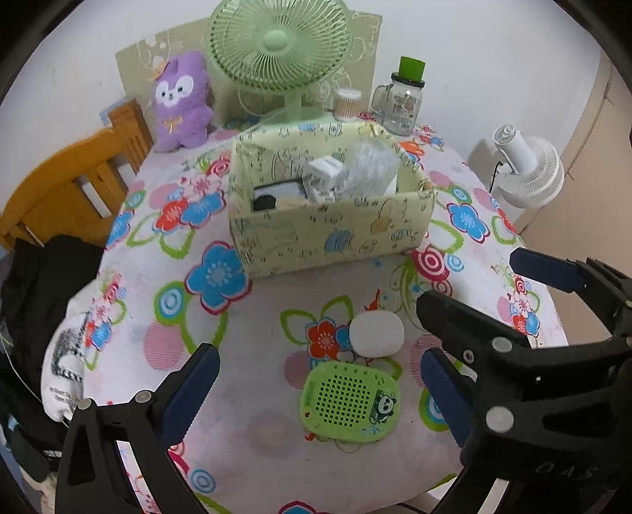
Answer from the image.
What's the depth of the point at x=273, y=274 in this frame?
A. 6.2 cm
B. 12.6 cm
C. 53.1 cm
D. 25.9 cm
D. 25.9 cm
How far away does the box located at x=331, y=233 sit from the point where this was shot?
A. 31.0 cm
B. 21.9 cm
B. 21.9 cm
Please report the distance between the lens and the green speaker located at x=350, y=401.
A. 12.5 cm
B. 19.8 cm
B. 19.8 cm
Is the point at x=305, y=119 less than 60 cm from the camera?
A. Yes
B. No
A. Yes
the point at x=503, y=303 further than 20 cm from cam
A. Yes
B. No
A. Yes
